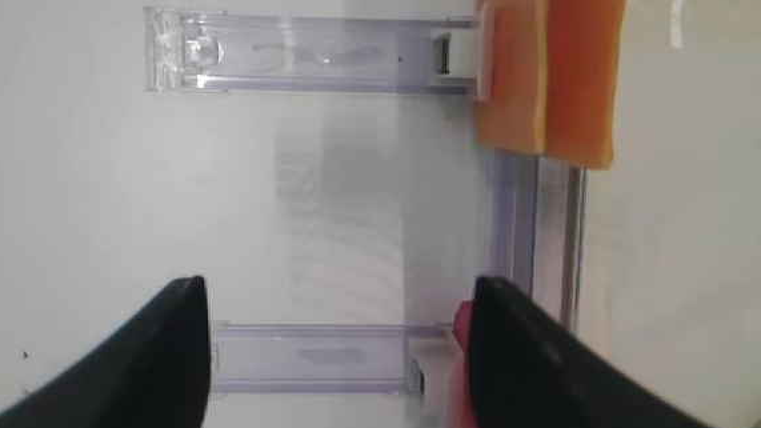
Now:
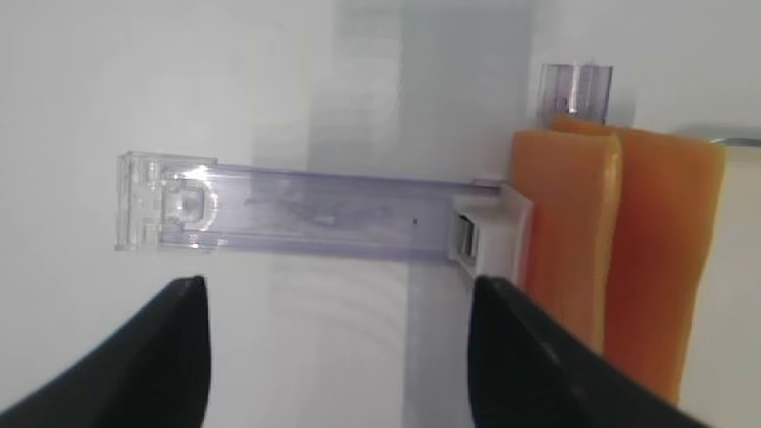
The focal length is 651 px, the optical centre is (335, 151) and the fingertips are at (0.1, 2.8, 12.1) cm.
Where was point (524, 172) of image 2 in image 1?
out of view
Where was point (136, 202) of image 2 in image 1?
[160, 49]
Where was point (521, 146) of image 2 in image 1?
out of view
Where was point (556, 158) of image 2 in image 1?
out of view
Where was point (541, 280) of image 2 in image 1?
[501, 76]
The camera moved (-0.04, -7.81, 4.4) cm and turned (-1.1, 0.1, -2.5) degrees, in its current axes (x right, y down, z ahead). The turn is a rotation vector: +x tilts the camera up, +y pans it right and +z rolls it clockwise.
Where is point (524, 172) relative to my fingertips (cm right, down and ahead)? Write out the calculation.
In image 1: out of view, so can't triangulate
Depth by eye ≈ 23.6 cm
Right of the camera = (x − centre x) × depth ÷ focal length = (524 − 335) × 23.6 ÷ 651 = 6.9 cm
Down from the camera = (y − centre y) × depth ÷ focal length = (172 − 151) × 23.6 ÷ 651 = 0.8 cm
From the fingertips = (right, down, depth) − fingertips = (6.9, 0.8, 23.6) − (0.1, 2.8, 12.1) = (6.8, -2.0, 11.5) cm
Between the fingers? no
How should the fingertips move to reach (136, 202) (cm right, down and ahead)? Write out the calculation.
In image 1: (160, 49)
Lens distortion: small
With the camera's turn undone = (160, 49) rotated by (1.1, -0.1, 2.5) degrees = (163, 29)
Parallax in y = 29 − 202 = -173 px
Pixels from centre = 29 − 151 = -122 px
Depth = (focal length × move down − pixels from centre × move ahead) ÷ parallax = (651 × (-7.81) − (-122) × 4.4) ÷ (-173) = (-5084.31 − (-536.8)) ÷ (-173) = -4547.51 ÷ (-173) = 26.3 cm
Right of the camera = (x − centre x) × depth ÷ focal length = (136 − 335) × 26.3 ÷ 651 = -8.0 cm
Down from the camera = (y − centre y) × depth ÷ focal length = (202 − 151) × 26.3 ÷ 651 = 2.1 cm
From the fingertips = (right, down, depth) − fingertips = (-8.0, 2.1, 26.3) − (0.1, 2.8, 12.1) = (-8.1, -0.7, 14.2) cm
Between the fingers? no
